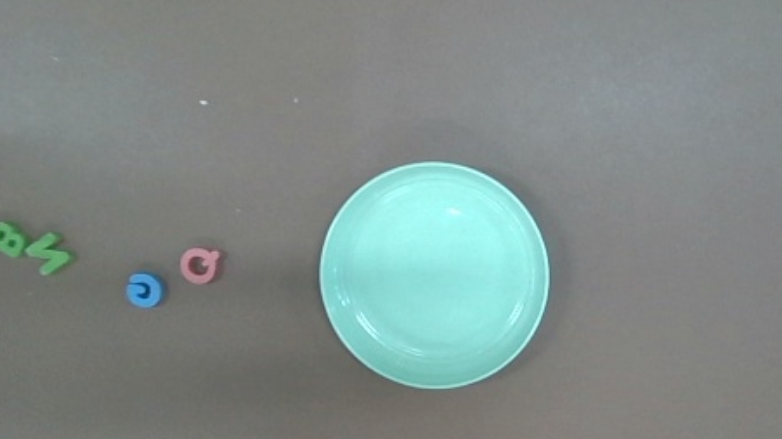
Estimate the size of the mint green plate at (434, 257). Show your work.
Actual size ≈ 19.6 cm
Edge pixels: (321, 275), (548, 275)
Size in pixels = 548 - 321 = 227 px
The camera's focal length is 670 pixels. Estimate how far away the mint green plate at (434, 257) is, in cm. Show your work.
Depth = focal length × actual size / size in pixels = 670 × 19.6 / 227 = 57.9 cm
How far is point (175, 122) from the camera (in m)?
0.586
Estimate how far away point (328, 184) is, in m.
0.592
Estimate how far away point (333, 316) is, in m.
0.586
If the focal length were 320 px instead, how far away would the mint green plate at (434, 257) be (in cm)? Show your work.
Depth = focal length × actual size / size in pixels = 320 × 19.6 / 227 = 27.6 cm
